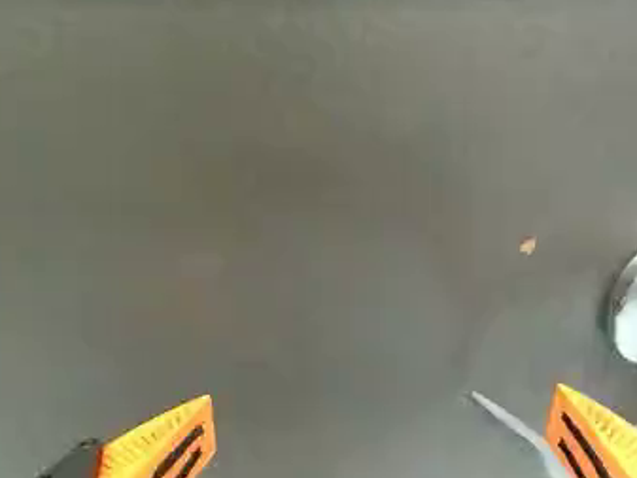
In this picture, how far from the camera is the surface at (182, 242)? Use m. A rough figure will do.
Roughly 0.17 m
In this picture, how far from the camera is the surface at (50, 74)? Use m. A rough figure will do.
Roughly 0.14 m
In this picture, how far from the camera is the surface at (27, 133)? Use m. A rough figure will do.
Roughly 0.15 m
